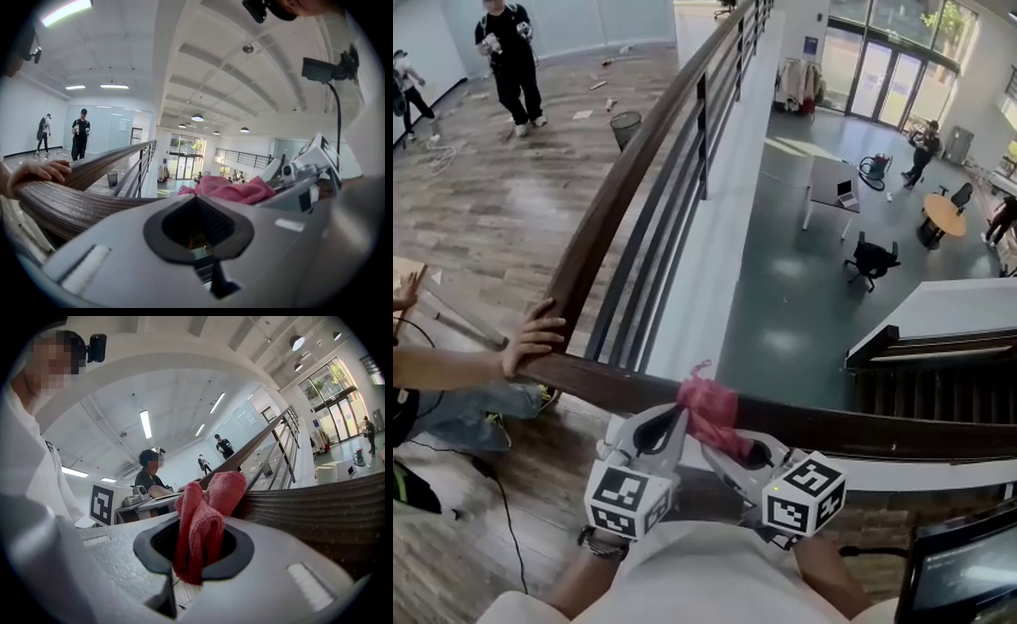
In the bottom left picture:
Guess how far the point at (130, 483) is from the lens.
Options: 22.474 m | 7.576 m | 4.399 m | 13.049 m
4.399 m
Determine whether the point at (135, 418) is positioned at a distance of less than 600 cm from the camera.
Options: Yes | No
Yes
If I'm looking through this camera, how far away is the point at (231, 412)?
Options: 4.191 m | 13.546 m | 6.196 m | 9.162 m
4.191 m
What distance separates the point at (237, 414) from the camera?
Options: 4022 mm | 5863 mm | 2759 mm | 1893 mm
4022 mm
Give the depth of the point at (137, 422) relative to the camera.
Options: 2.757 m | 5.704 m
2.757 m
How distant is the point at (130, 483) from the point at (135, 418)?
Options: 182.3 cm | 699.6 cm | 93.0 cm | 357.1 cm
357.1 cm
